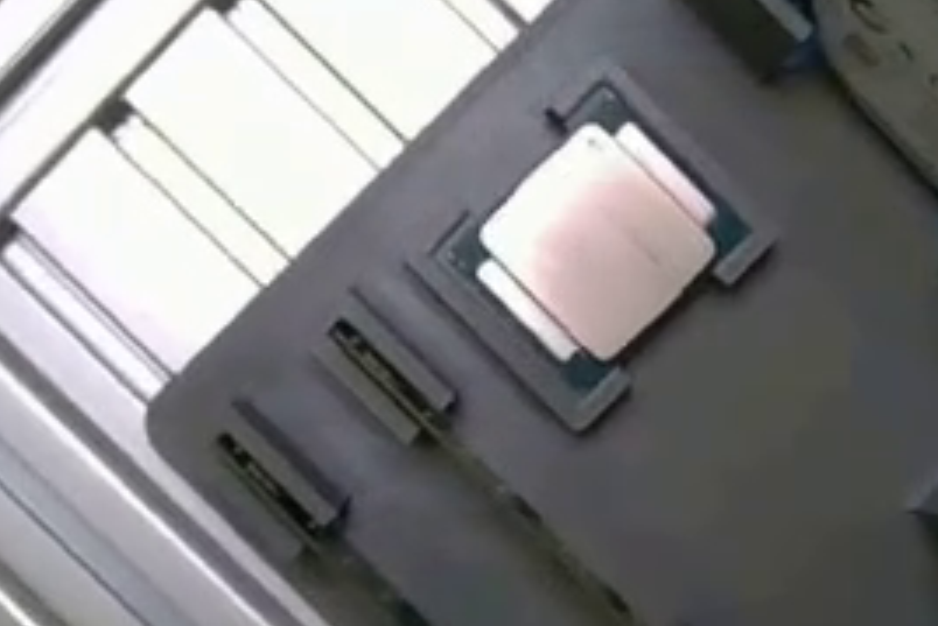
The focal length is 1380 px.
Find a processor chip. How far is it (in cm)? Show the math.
Position in the image: (603, 236)
Edges: (531, 175), (664, 309)
Size in pixels = √((664 - 531)² + (309 - 175)²) = 189 px
Real size ≈ 4.2 cm
Distance = focal length · real size / size in pixels = 1380 · 4.2 / 189 = 30.7 cm
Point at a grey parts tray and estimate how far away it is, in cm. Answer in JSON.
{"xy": [663, 543], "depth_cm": 32.3}
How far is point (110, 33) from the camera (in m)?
0.329
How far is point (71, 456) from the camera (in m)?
0.334
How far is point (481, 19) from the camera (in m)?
0.328
